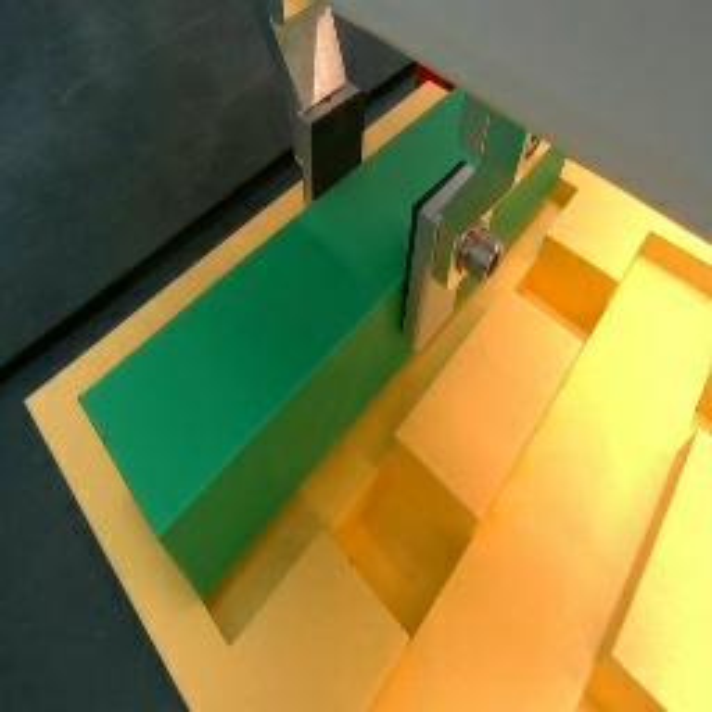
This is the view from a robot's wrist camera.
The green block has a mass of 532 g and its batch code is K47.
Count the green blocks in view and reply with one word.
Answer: One
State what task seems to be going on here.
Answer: A gripper seems to be placing a block into a recessed board or taking it out.
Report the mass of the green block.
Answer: The green block has a mass of 532 g.
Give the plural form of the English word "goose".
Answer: The plural of "goose" is "geese".
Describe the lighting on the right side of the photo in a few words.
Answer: Bright, warm and yellowish
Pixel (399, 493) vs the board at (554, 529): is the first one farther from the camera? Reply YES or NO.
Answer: YES
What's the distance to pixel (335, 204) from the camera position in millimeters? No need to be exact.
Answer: 134 mm
